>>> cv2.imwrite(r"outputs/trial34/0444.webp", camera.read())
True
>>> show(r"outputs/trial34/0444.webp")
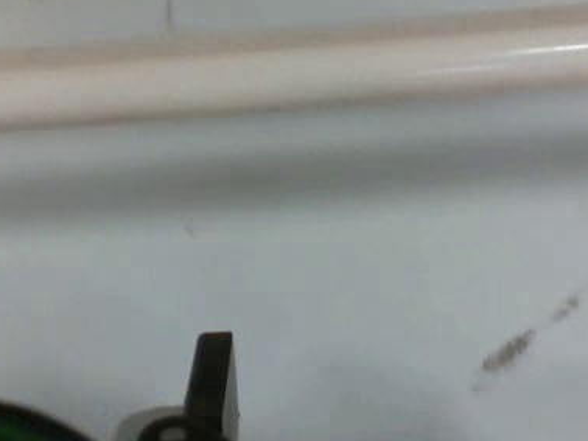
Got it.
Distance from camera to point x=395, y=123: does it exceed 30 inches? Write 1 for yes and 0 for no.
0
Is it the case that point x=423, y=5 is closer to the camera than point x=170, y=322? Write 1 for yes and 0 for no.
0
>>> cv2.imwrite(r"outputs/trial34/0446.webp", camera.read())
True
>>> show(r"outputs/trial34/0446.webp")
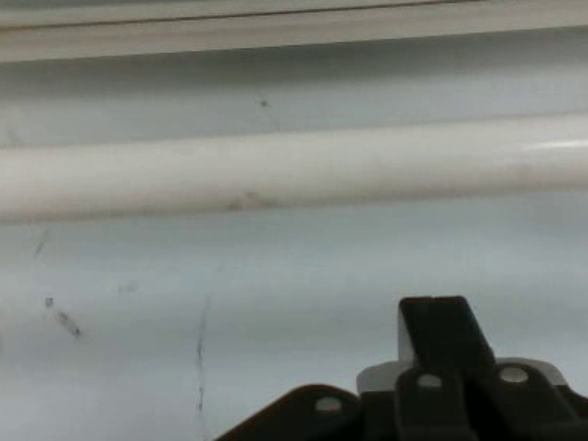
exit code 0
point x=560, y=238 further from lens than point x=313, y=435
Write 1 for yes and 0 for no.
1
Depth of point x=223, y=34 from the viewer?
Estimated at 16.8 inches.
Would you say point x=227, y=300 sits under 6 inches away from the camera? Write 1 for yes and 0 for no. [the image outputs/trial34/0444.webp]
0
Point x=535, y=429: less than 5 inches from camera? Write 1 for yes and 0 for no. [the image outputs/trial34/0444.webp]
0
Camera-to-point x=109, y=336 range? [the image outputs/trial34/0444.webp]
I'd say 12.1 inches.
